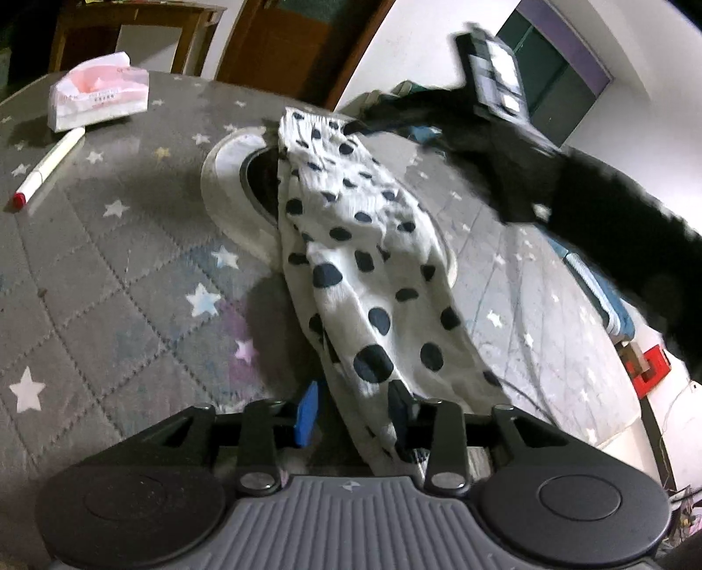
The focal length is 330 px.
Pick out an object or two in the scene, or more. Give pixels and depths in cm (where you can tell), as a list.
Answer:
- red cap [19,199]
- round grey recessed ring [228,176]
- grey star-patterned table cover [110,263]: 17.7 cm
- tissue pack [99,97]

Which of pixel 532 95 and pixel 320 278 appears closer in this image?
pixel 320 278

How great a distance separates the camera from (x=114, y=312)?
161 mm

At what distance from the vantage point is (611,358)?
0.49 meters

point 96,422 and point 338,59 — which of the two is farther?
point 338,59

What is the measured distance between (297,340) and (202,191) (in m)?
0.17

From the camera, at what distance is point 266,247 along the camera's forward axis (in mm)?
254

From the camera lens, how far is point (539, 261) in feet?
1.88

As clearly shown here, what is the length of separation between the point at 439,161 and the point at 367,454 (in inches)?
26.94

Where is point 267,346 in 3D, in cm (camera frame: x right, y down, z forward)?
(-5.4, 2.4, 19.9)

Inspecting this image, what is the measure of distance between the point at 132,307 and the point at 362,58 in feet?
7.65

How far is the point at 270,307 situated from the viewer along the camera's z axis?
0.22 m

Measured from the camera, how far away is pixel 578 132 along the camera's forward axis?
285.5 centimetres

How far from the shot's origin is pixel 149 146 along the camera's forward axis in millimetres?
270

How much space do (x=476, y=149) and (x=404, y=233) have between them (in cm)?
11.6

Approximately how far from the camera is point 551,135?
3.01m

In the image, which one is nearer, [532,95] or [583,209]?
[583,209]

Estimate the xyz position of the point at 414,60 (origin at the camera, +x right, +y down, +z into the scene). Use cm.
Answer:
(43.4, -175.5, 178.9)
